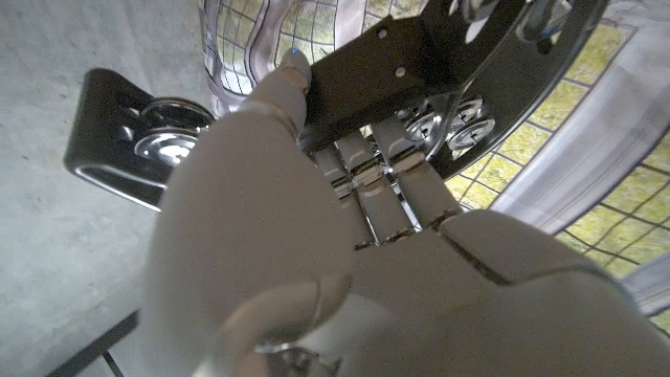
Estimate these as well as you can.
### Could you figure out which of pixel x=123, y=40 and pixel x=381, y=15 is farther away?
Pixel x=123, y=40.

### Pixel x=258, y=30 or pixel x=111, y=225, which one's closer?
Pixel x=258, y=30.

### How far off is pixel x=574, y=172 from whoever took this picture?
Approx. 0.402 meters.

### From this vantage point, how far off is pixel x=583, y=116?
Approx. 0.368 meters.

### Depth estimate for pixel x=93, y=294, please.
Approx. 0.969 meters.

